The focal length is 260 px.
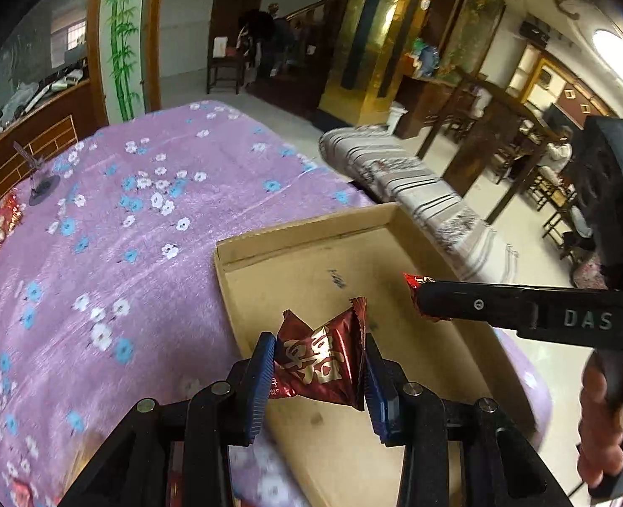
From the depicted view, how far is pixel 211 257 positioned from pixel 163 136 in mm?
311

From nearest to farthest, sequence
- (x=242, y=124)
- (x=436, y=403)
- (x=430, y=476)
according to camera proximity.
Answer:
(x=430, y=476) < (x=436, y=403) < (x=242, y=124)

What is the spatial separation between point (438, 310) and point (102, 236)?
343mm

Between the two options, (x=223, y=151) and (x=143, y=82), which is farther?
(x=143, y=82)

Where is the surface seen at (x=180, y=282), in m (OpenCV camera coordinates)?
(-0.126, 0.026, 0.224)

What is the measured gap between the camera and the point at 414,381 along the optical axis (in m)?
0.19

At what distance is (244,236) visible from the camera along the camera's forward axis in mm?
219

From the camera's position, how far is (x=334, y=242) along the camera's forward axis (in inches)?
10.74

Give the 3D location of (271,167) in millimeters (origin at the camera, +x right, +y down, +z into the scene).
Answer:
(-57, -124, 353)

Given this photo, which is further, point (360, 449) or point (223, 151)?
point (223, 151)

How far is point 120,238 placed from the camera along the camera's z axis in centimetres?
23.8

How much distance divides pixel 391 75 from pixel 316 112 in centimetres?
73.5

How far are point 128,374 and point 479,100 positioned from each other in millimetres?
4881

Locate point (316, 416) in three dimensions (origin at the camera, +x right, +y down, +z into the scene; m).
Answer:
(0.004, 0.123, 0.169)

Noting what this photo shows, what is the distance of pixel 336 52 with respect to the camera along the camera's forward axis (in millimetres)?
1596

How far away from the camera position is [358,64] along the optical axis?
1.55 m

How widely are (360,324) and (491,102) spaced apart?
3.124ft

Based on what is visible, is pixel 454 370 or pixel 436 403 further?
pixel 454 370

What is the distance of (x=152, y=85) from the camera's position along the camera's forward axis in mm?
769

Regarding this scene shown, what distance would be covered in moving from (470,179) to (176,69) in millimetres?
4241

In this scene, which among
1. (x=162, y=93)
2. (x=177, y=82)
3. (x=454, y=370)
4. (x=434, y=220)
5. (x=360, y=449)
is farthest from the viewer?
(x=177, y=82)

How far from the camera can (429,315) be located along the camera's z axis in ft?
0.43

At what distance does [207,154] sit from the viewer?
360mm
